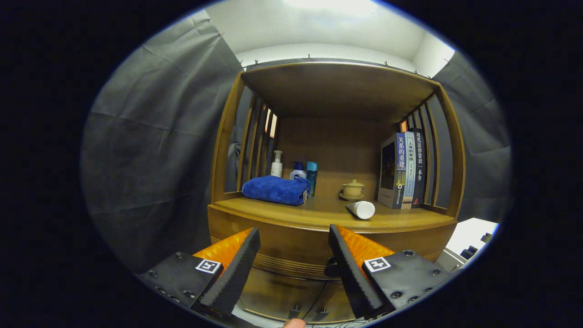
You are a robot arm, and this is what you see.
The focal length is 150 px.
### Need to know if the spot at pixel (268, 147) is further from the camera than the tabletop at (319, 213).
Yes.

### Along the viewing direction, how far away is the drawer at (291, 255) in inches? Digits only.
9

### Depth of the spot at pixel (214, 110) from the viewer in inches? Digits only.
34

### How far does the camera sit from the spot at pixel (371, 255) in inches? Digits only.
3

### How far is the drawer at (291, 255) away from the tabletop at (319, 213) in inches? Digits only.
4

